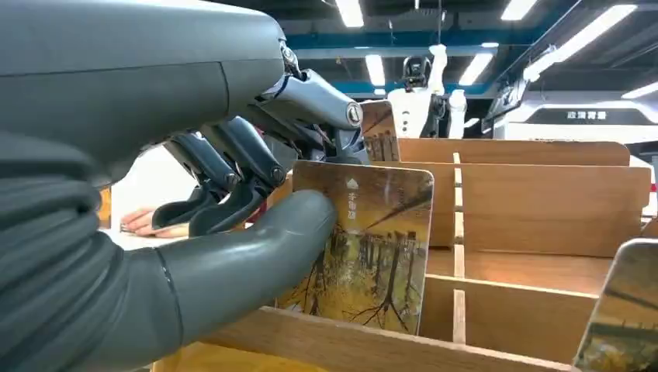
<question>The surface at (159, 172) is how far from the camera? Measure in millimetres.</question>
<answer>Close to 586 millimetres.</answer>
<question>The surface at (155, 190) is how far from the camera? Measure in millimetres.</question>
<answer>Close to 578 millimetres.</answer>
